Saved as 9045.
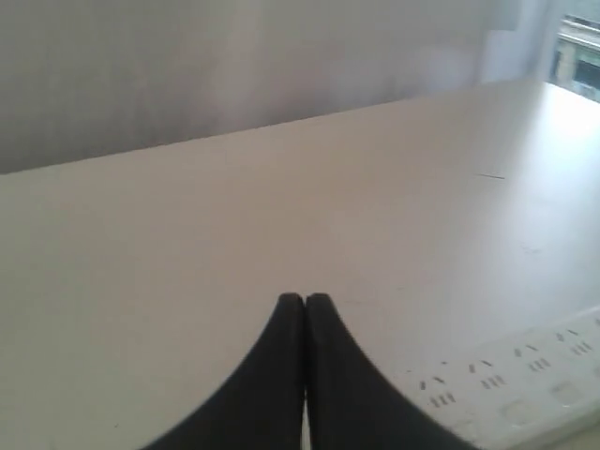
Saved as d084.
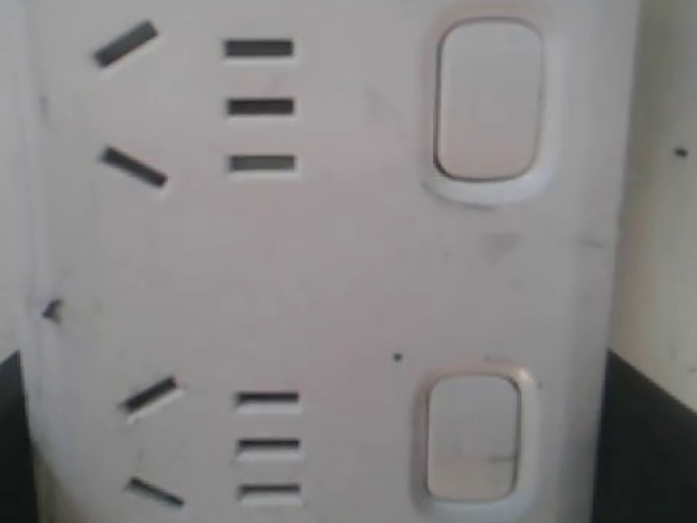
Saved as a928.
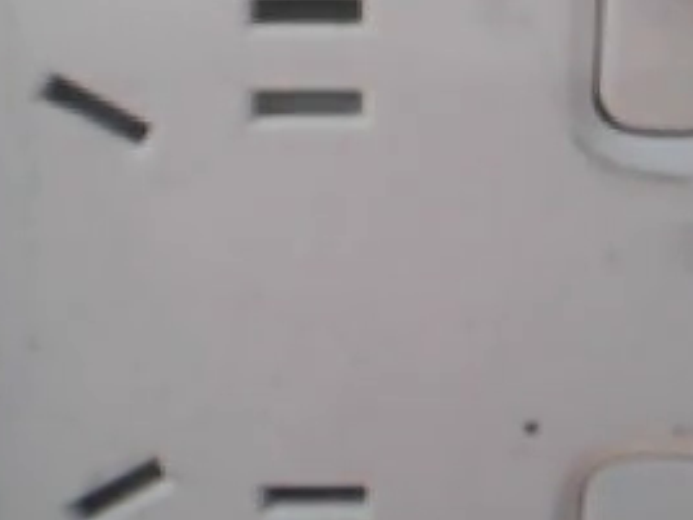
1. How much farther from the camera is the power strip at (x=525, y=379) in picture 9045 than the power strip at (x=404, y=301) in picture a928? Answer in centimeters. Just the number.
26.6
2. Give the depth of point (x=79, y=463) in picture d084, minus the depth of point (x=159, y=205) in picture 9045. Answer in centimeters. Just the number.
-48.2
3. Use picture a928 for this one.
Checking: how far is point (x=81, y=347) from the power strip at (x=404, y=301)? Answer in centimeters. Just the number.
2.0
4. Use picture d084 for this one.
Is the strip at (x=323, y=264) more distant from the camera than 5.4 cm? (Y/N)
Y.
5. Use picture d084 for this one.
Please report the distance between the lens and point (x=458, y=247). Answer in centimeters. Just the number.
7.5
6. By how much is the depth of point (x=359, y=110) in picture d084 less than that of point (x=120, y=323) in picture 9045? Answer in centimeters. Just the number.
33.6
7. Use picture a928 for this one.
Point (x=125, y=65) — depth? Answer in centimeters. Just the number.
7.3
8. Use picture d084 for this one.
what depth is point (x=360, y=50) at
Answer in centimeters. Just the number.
6.6
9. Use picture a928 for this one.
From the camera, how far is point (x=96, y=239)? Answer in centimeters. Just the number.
7.7
